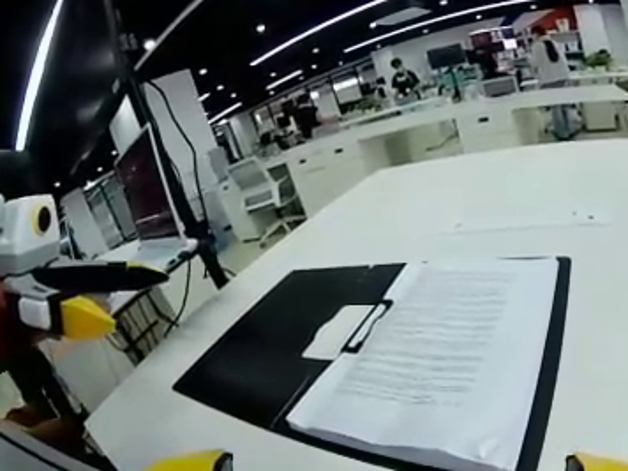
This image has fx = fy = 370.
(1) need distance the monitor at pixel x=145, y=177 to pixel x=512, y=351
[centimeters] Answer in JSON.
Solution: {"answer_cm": 72}
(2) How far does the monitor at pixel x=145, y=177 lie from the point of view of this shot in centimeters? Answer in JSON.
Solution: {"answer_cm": 72}
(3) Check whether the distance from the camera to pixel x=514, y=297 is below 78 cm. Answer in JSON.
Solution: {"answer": true}
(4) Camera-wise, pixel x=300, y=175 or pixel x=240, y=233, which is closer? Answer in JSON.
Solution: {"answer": "pixel x=300, y=175"}
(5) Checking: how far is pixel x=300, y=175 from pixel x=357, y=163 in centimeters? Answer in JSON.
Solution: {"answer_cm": 57}
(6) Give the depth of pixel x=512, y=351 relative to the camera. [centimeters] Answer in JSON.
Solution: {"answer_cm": 28}
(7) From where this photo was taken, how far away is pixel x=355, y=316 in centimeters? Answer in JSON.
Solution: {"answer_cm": 47}
